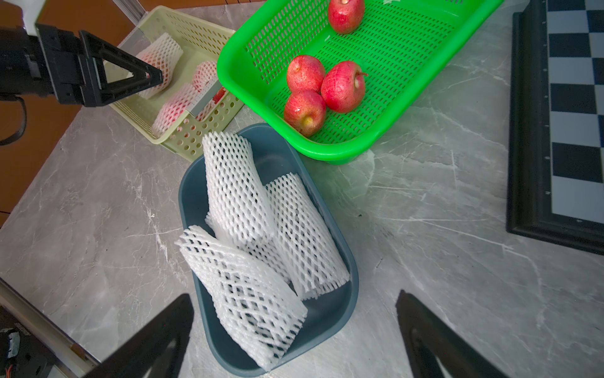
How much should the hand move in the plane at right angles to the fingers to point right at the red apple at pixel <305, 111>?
right 0.4 in, up 1.7 in

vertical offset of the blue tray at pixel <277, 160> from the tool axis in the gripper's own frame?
down 1.2 in

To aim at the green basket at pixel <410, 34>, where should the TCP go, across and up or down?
right 7.3 in, up 5.4 in

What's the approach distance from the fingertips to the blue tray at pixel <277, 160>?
about 9.9 in

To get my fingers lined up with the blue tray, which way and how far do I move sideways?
left 1.2 in

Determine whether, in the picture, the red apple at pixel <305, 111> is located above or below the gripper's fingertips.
above

